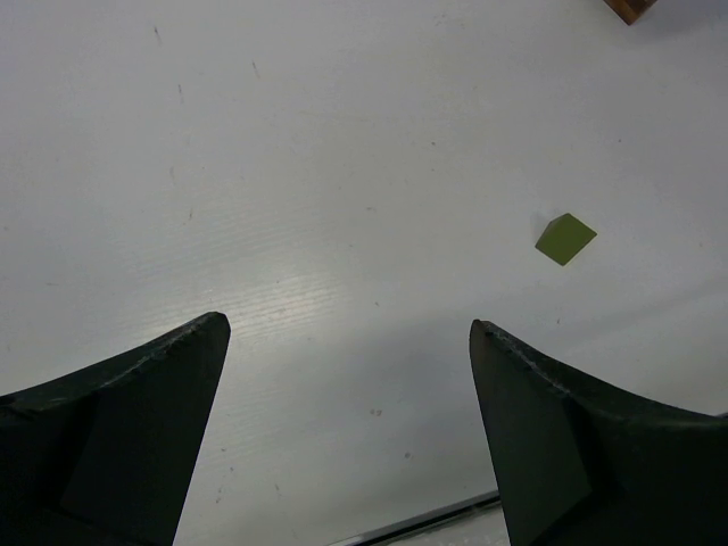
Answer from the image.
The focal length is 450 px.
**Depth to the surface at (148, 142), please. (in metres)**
0.355 metres.

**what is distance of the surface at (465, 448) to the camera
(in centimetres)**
34.4 centimetres.

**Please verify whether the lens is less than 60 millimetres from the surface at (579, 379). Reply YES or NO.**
NO.

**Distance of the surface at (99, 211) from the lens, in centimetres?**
34.5 centimetres.

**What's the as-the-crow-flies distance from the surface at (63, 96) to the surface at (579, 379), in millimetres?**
422 millimetres.

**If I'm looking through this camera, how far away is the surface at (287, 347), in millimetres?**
343 millimetres.

